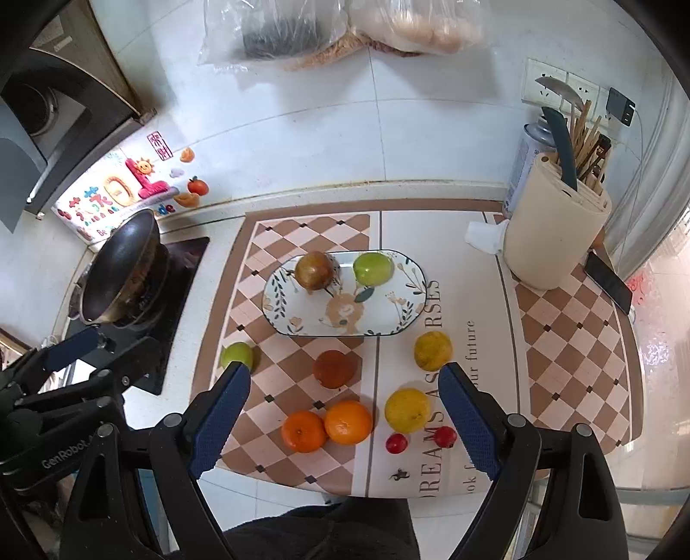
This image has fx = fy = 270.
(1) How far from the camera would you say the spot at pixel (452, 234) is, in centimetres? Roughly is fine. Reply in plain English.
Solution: The camera sees the spot at pixel (452, 234) at a depth of 49 centimetres.
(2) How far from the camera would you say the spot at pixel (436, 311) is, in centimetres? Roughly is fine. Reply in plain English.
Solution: The camera sees the spot at pixel (436, 311) at a depth of 42 centimetres.
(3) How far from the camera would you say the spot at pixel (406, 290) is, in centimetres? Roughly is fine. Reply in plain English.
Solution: The camera sees the spot at pixel (406, 290) at a depth of 44 centimetres.
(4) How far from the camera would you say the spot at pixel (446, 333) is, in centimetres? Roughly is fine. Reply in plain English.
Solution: The camera sees the spot at pixel (446, 333) at a depth of 40 centimetres.
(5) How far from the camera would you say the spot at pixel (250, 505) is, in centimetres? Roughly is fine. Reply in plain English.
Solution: The camera sees the spot at pixel (250, 505) at a depth of 93 centimetres.
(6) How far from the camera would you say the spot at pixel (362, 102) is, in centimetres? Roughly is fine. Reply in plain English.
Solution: The camera sees the spot at pixel (362, 102) at a depth of 37 centimetres.
